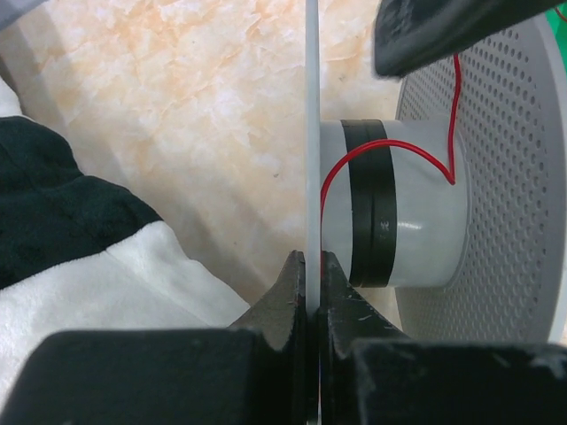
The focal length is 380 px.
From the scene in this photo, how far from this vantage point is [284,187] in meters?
0.31

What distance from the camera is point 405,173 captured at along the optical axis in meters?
0.15

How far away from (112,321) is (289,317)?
116 mm

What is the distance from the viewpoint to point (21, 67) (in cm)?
39.9

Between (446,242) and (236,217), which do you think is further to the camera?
(236,217)

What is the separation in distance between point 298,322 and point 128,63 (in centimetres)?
36.4

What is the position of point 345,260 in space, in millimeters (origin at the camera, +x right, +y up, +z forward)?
(25, -20, 154)

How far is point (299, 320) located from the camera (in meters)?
0.09

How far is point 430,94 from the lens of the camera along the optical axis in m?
0.18

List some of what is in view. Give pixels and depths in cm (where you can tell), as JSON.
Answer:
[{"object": "thin red cable", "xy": [345, 161]}, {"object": "pillow", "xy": [31, 239], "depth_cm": 19.5}]

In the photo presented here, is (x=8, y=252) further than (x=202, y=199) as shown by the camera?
No

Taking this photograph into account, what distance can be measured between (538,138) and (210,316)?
0.527 ft

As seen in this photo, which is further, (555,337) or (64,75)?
(64,75)

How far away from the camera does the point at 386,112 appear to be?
30.6 cm

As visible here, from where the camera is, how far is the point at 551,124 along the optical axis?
93 millimetres

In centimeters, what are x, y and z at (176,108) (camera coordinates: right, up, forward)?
(-9.5, 9.3, 34.9)

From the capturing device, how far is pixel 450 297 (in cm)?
15.6

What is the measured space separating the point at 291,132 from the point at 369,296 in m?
0.15
